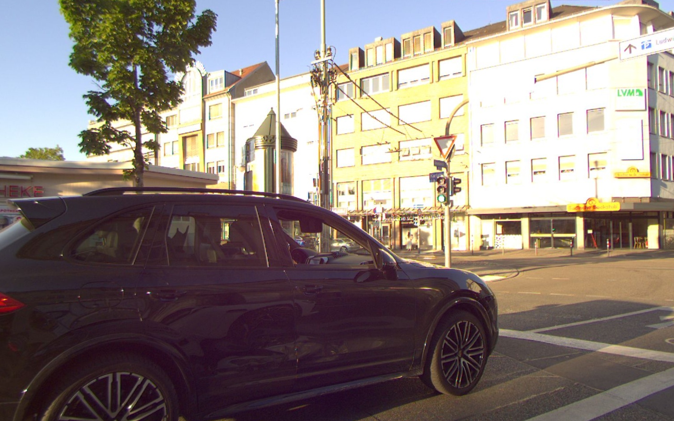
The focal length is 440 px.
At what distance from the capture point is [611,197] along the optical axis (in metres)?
32.2

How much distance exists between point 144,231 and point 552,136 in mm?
36145

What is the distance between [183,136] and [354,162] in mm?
24851

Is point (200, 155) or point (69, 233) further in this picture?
point (200, 155)

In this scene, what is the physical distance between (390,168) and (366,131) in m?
4.33

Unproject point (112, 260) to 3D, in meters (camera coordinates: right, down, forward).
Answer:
(-1.32, 0.28, 2.47)

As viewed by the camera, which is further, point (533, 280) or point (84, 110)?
point (533, 280)

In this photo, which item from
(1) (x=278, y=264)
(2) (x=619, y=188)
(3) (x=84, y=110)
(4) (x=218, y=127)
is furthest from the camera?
(4) (x=218, y=127)

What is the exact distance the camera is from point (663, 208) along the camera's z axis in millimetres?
34151

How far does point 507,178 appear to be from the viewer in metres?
35.7

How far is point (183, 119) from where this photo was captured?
5378cm

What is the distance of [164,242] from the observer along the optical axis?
9.31 feet

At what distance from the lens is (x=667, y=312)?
7.88 meters

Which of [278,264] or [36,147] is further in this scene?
[36,147]

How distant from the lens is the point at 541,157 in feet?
113

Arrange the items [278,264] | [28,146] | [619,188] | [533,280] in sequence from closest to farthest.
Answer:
[278,264]
[533,280]
[619,188]
[28,146]

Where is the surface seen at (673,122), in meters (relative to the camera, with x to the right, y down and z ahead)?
(25.42, -6.40, 35.62)

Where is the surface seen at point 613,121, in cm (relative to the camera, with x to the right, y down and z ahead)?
(1908, -594, 3228)

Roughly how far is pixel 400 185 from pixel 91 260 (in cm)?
3850

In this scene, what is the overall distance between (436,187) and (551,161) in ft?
77.8

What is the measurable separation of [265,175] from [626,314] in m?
9.83

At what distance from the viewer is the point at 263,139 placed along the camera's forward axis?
13.8 meters

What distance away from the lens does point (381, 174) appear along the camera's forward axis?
41064 millimetres
